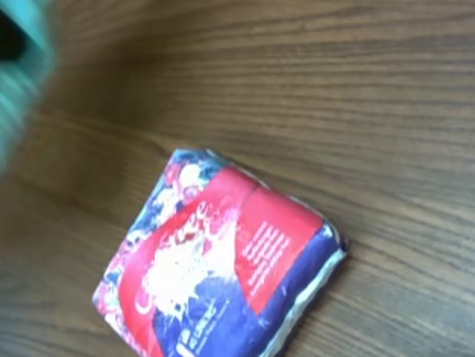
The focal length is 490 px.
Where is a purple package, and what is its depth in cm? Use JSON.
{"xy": [229, 255], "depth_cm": 28.4}
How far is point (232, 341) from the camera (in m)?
0.280
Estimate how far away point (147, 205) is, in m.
0.324
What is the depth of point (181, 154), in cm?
32.1
